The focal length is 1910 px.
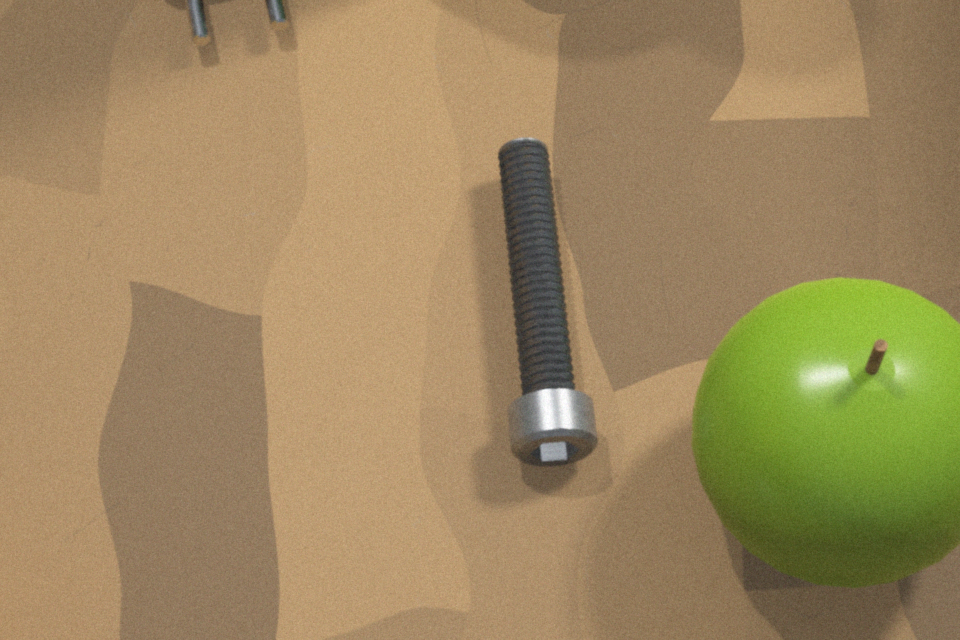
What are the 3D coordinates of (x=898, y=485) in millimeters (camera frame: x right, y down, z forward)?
(78, 31, 356)

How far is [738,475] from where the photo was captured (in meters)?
0.37

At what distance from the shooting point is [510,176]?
432mm

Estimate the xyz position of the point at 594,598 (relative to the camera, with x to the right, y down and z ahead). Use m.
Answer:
(0.024, 0.058, 0.400)

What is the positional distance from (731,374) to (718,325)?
58 millimetres

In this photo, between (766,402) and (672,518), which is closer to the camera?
(766,402)

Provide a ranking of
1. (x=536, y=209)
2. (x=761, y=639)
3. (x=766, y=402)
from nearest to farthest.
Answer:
(x=766, y=402), (x=761, y=639), (x=536, y=209)

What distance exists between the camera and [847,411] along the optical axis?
35.7cm

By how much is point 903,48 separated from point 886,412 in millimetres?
138

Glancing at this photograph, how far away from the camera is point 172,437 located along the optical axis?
1.371ft

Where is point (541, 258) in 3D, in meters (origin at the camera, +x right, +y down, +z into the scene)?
(0.014, -0.014, 0.421)

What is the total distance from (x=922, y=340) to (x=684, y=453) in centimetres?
6.9

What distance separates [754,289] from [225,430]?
0.12 m

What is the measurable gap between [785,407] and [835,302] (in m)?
0.03

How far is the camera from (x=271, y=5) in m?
0.46

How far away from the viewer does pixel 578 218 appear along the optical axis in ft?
1.45

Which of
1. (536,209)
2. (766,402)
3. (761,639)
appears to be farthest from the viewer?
(536,209)

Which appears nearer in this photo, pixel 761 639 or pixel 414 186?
pixel 761 639

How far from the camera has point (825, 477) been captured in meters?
0.36

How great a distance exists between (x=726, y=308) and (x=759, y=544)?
0.07 m

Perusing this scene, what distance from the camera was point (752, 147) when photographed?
451mm

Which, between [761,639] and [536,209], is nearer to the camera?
[761,639]

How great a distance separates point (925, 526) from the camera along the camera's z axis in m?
0.36
